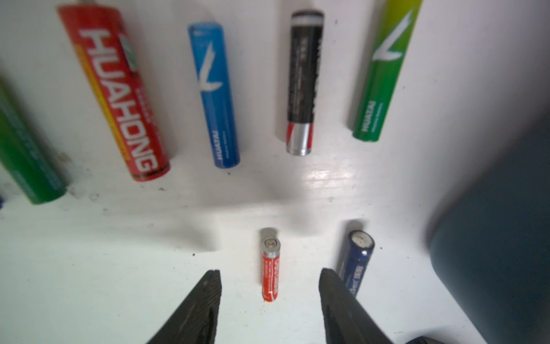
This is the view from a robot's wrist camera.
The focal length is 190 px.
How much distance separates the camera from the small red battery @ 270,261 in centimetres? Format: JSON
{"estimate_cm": 10.3}
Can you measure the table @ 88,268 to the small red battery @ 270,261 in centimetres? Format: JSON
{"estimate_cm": 9.6}
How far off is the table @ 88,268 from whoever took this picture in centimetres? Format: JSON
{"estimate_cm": 10.2}
